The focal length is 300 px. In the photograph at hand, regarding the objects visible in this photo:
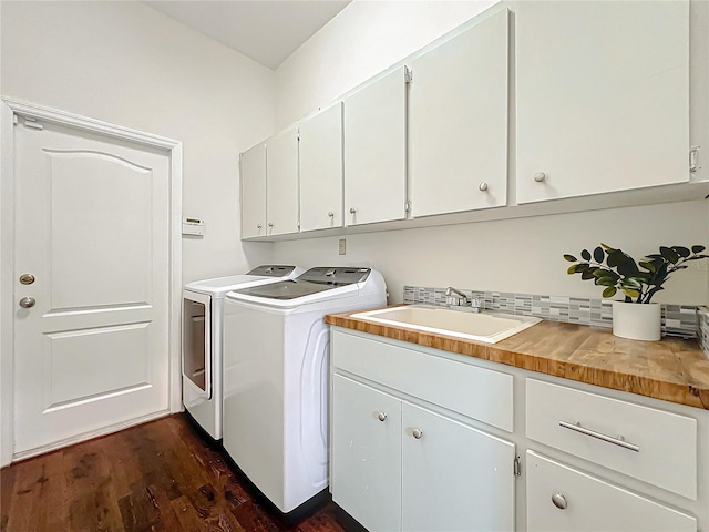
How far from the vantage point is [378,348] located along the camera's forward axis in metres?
1.18

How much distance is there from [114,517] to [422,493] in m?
1.40

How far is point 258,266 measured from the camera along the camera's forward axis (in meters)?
2.83

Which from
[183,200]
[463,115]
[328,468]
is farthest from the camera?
[183,200]

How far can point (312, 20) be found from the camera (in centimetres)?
231

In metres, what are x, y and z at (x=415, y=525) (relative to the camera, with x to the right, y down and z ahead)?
(0.21, 0.90, 1.05)

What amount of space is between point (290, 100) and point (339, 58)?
66 cm

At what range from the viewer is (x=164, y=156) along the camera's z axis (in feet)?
7.55

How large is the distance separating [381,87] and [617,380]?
1.47 meters

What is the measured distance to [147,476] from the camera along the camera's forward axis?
5.33 ft

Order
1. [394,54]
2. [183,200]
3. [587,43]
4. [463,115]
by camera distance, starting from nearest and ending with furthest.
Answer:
1. [587,43]
2. [463,115]
3. [394,54]
4. [183,200]

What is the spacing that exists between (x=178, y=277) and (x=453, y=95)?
220 centimetres

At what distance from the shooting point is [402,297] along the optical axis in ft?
6.08

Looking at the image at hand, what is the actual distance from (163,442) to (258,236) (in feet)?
5.06

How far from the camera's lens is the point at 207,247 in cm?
250

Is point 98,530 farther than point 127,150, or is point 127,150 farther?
point 127,150

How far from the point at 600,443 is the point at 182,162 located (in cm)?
279

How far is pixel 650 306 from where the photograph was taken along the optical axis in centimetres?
93

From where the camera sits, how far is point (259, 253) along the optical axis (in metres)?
2.85

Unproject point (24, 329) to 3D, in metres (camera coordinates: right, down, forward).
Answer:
(-1.95, 0.38, 1.78)

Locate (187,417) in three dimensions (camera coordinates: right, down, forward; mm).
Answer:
(-1248, 1132, 2264)

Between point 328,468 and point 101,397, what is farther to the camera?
point 101,397
